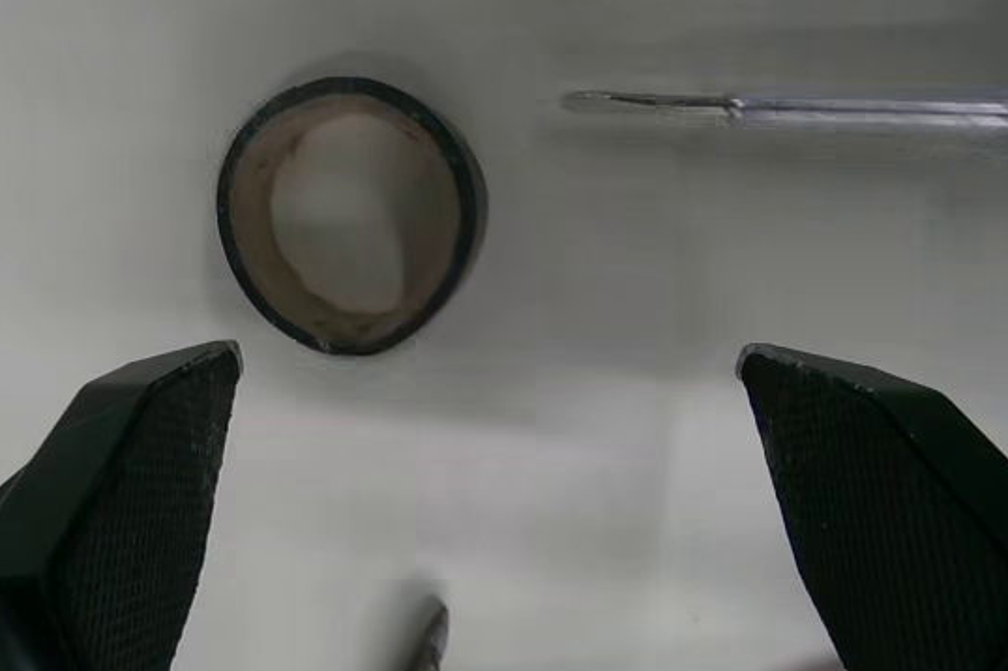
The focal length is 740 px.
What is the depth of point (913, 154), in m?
0.10
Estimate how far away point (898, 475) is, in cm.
7.0
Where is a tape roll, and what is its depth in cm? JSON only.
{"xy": [268, 139], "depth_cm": 12.4}
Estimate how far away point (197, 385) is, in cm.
8.8
